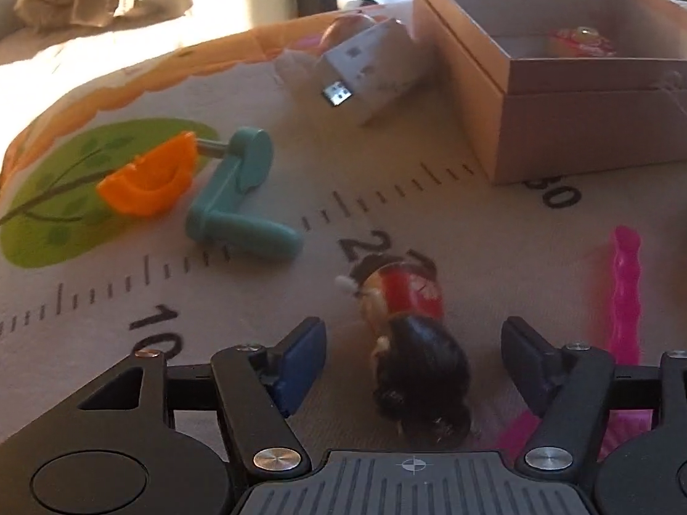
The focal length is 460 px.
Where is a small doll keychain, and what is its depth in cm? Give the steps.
Location: (419, 364)
Opposite edges: (371, 363), (453, 337)
Apparent size = sqrt((453 - 371)^2 + (363 - 337)^2) = 86 px
Real size ≈ 2.6 cm
Distance from the camera = focal length * real size / apparent size = 460 * 2.6 / 86 = 13.9 cm
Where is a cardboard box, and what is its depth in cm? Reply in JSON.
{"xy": [682, 89], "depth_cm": 21.3}
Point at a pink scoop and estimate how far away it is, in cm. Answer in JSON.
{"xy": [628, 347], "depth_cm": 15.7}
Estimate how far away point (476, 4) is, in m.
0.355
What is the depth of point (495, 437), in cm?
13.8
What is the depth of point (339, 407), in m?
0.148
